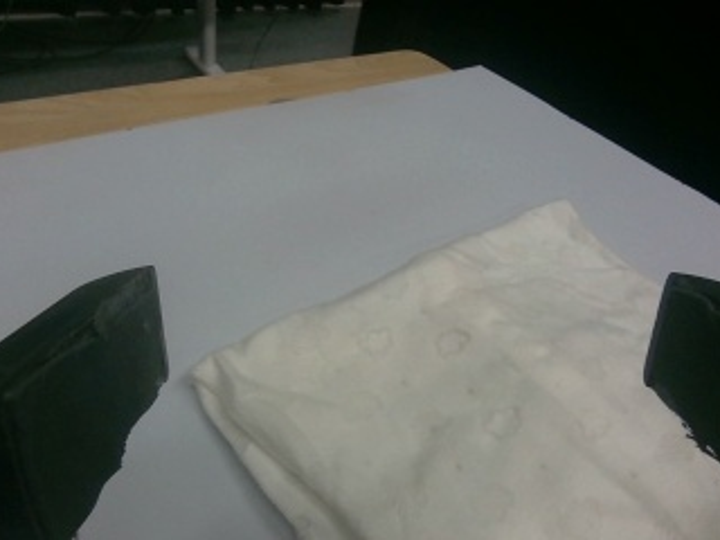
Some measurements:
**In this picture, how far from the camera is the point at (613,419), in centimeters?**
21.2 cm

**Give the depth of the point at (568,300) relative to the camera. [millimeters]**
299 mm

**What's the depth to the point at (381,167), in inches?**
14.4 in

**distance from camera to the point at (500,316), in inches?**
9.7 in

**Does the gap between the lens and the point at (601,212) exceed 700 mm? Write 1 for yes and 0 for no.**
0

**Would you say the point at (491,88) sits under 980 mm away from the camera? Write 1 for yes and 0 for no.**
1

